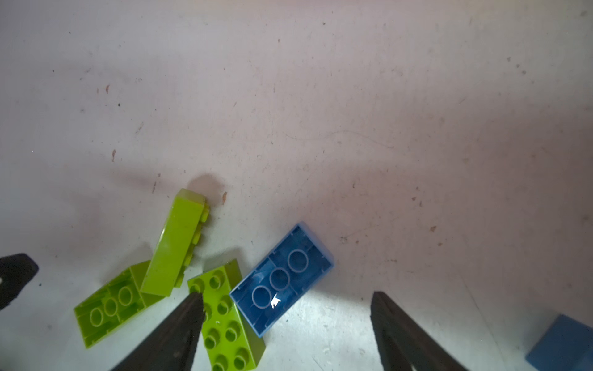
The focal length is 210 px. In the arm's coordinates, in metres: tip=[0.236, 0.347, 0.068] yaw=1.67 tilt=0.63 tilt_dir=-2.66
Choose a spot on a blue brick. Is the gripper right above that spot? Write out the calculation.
Blue brick: at (299, 260)
Where the gripper would land: (298, 277)
Offset right in the image ≈ 0.001 m
Offset up in the image ≈ 0.010 m
Image right, in the arm's axes = (cos(yaw), sin(yaw)) = (cos(1.67), sin(1.67)) = (-0.099, 0.995)
Image up, in the arm's axes = (-sin(yaw), cos(yaw)) = (-0.995, -0.099)
Move = offset right * image right + offset up * image up = 0.001 * (-0.099, 0.995) + 0.010 * (-0.995, -0.099) = (-0.010, 0.000) m
New position = tip + move = (0.236, 0.347) + (-0.010, 0.000) = (0.226, 0.347) m
Distance to move = sqrt((-0.010)^2 + 0.000^2) = 0.010 m
Lined up (within 0.02 m)? 0.010 < 0.02, so yes
